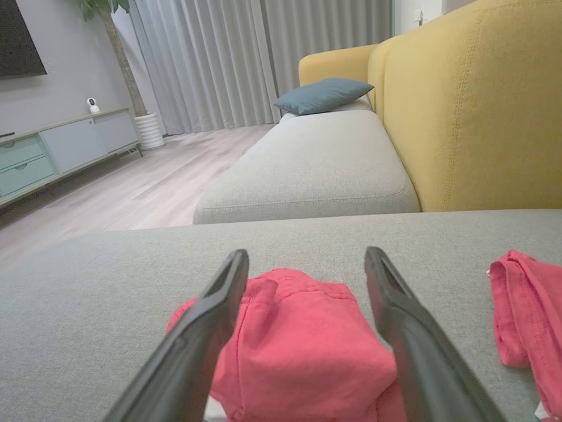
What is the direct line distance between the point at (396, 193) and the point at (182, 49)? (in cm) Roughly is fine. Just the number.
389
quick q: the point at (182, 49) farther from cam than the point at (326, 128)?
Yep.
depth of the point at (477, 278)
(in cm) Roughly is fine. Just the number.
28
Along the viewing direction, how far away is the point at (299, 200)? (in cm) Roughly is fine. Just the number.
66
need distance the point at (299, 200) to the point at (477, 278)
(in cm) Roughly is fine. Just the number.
43
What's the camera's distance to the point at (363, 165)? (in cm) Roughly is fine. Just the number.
74
